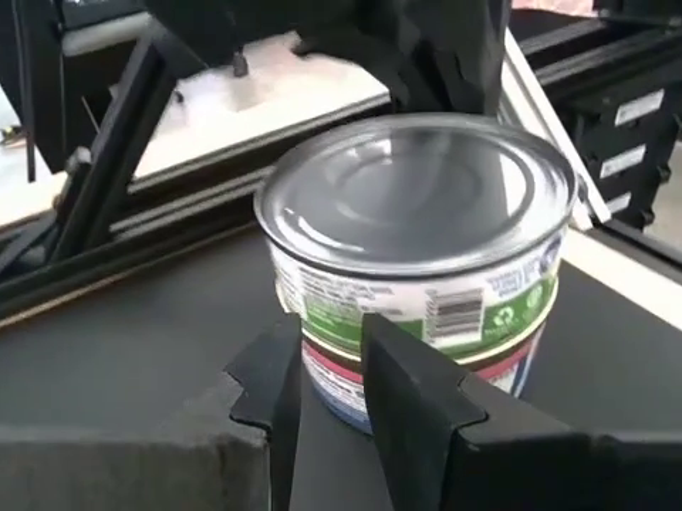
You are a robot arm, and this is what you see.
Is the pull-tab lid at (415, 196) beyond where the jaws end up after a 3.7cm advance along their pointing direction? no
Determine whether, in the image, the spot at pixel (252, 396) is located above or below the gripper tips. below
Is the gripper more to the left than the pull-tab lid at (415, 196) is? yes
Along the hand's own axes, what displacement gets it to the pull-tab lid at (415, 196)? 2.1cm right / 3.1cm up / 1.6cm forward
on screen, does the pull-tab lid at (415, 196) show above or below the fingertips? above
